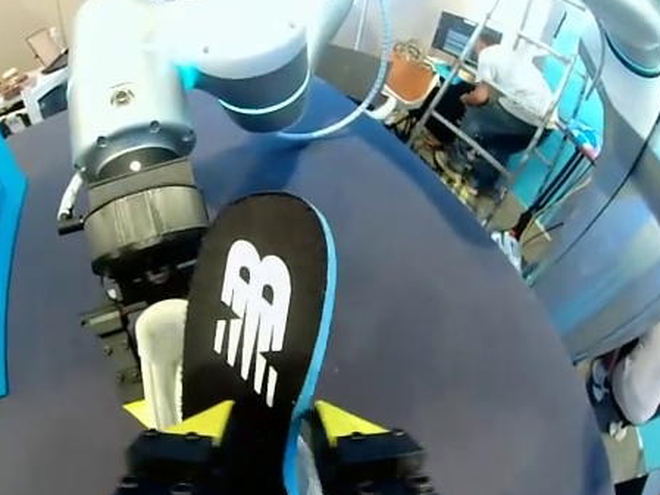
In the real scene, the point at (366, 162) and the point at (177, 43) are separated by 13.1 inches, point to point.
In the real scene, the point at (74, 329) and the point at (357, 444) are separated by 11.7 inches, point to point.
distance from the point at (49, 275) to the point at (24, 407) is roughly 6.2 inches
